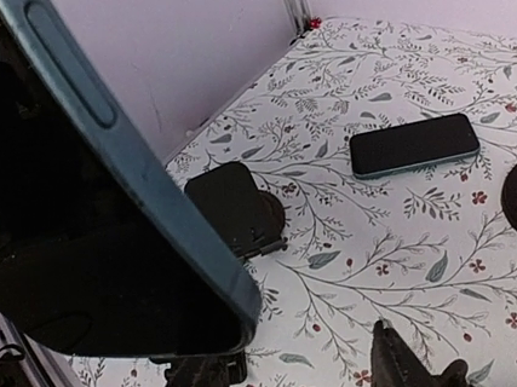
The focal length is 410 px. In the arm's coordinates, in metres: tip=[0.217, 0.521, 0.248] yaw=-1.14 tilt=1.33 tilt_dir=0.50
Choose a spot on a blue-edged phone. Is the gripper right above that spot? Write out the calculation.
Blue-edged phone: at (34, 183)
Where the gripper would land: (298, 348)
Error right in the picture ≈ -0.014 m
Error up in the picture ≈ -0.008 m, after correcting for the viewing angle (in raw pixels, the point is above the landing spot)
Picture right, in the arm's axes = (cos(yaw), sin(yaw)) = (cos(-1.14), sin(-1.14)) = (0.418, -0.909)
Picture up, in the arm's axes = (-sin(yaw), cos(yaw)) = (0.909, 0.418)
Move = error right × picture right + error up × picture up = -0.014 × (0.418, -0.909) + (-0.008) × (0.909, 0.418) = (-0.013, 0.009) m
New position = tip + move = (0.217, 0.521) + (-0.013, 0.009) = (0.204, 0.530) m
Length of the move = √((-0.013)² + 0.009²) = 0.016 m
Lined up (within 0.02 m)? 0.016 < 0.02, so yes
